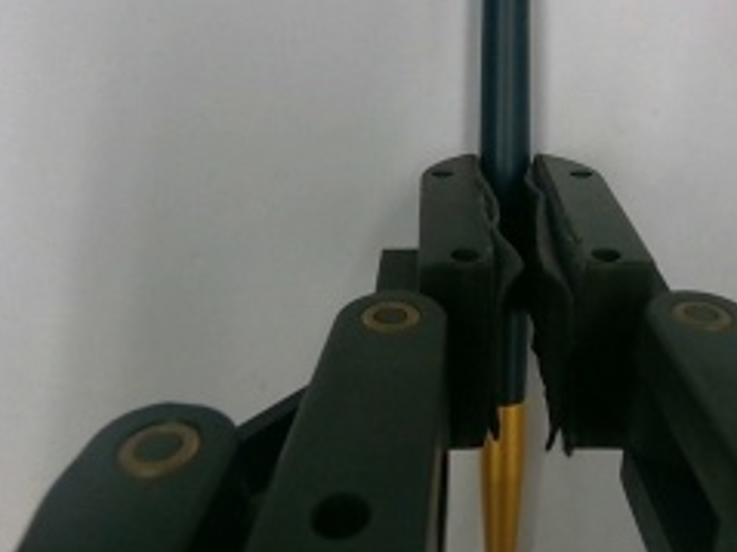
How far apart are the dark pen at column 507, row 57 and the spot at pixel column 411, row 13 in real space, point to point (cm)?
about 1.7 cm

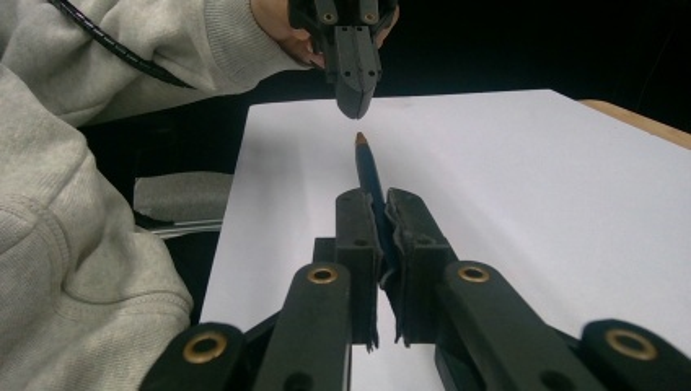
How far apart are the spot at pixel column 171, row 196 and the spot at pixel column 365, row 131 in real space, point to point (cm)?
about 144.4 cm

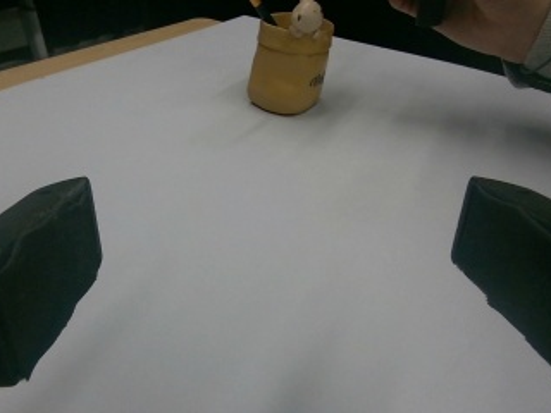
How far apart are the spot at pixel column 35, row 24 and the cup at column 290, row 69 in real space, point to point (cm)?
about 160.3 cm

